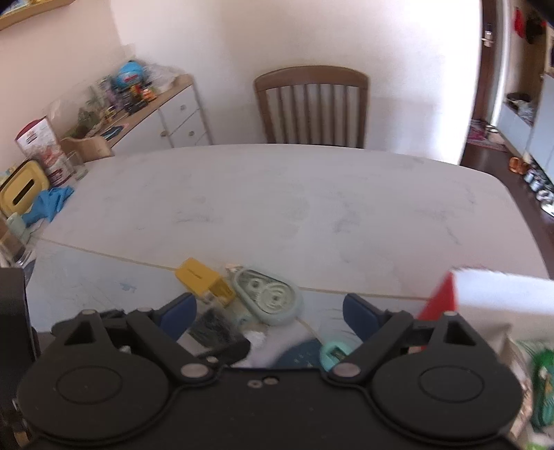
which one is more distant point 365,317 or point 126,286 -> point 126,286
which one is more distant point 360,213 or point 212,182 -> point 212,182
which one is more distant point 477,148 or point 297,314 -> point 477,148
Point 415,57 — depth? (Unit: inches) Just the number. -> 28.2
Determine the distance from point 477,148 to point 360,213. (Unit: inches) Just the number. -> 92.4
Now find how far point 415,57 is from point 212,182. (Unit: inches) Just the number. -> 37.6
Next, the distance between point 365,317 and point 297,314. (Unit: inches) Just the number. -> 6.2
